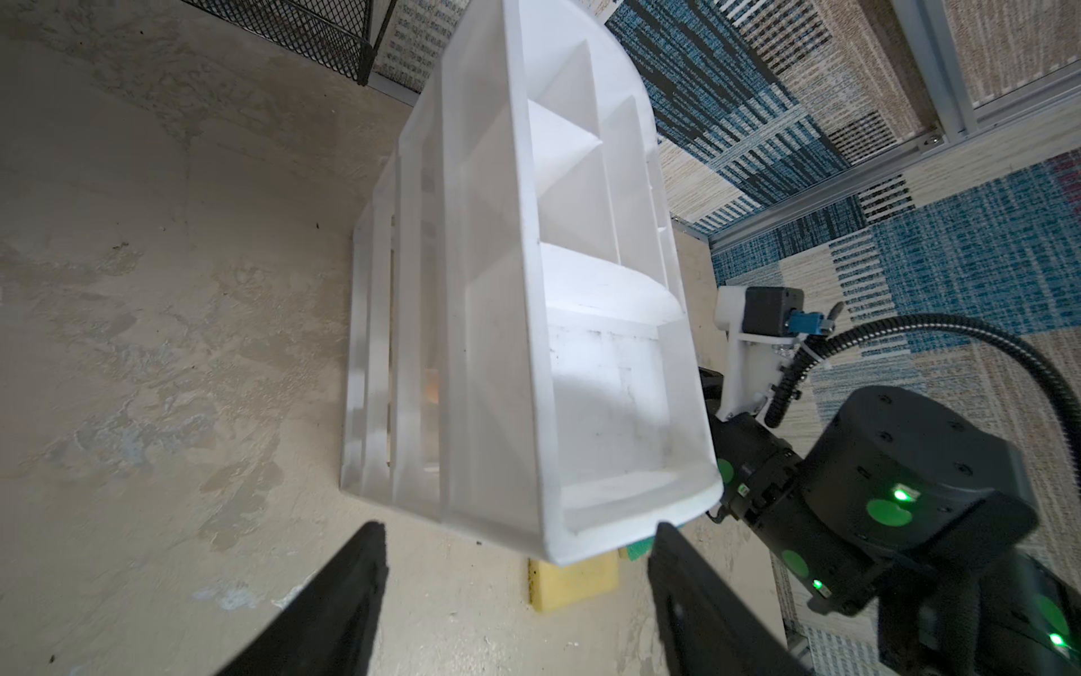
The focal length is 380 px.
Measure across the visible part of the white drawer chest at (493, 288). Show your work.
Real size ~ 20.3 cm
Edge pixels: (448, 44), (545, 560)
Size in pixels = sqrt((545 - 448)**2 + (560 - 44)**2) = 525 px
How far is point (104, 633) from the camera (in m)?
0.224
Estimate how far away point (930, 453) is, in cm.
17.4
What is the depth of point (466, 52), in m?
0.166
